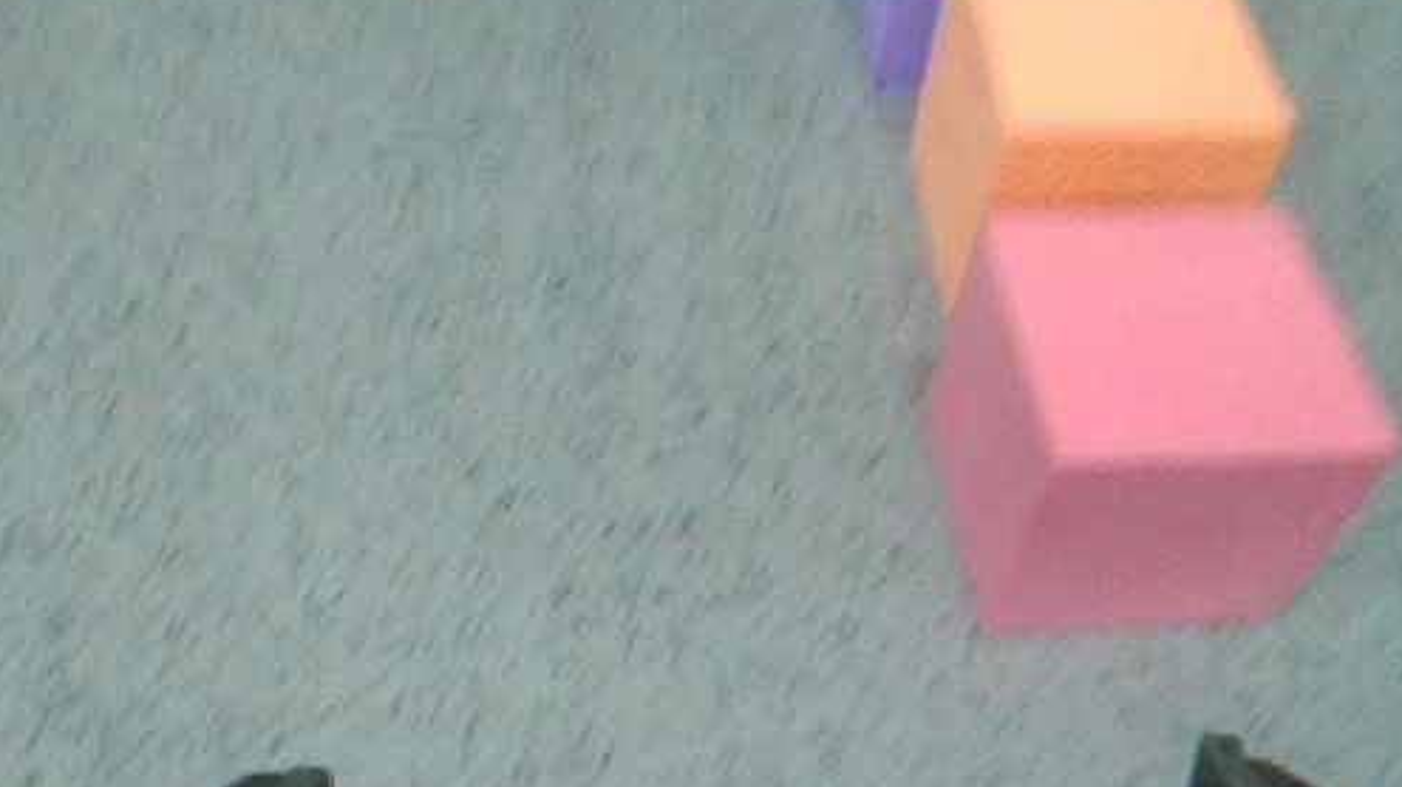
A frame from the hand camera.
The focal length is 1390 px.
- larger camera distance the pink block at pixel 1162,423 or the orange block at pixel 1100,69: the orange block
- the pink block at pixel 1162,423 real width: 88 mm
